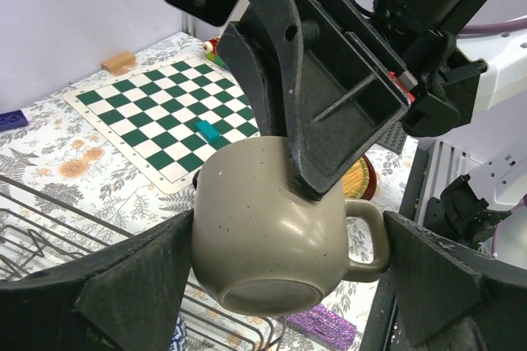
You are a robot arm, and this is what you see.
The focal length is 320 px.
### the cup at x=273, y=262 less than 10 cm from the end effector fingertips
Yes.

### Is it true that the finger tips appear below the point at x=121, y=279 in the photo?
No.

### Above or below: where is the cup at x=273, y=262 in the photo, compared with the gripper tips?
Below.

